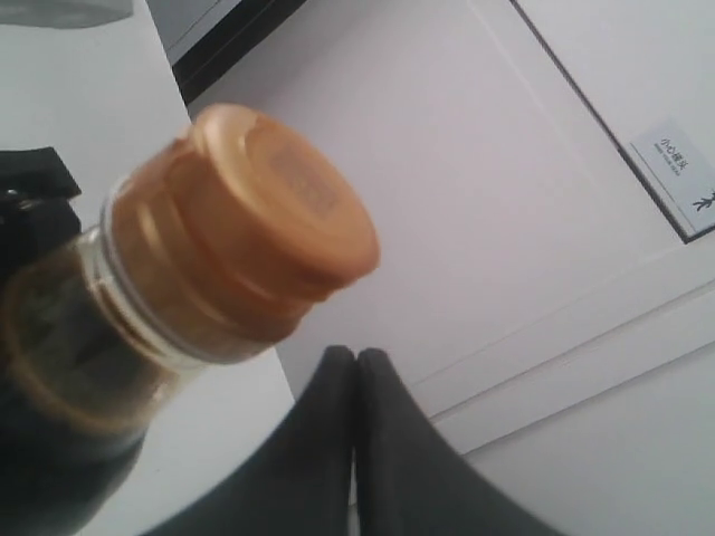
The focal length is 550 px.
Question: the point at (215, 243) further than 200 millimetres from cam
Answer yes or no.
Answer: no

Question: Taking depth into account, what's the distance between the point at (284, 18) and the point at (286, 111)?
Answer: about 223 millimetres

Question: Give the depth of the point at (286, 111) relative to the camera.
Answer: about 1168 millimetres

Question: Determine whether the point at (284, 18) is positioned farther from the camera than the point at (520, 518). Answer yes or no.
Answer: yes

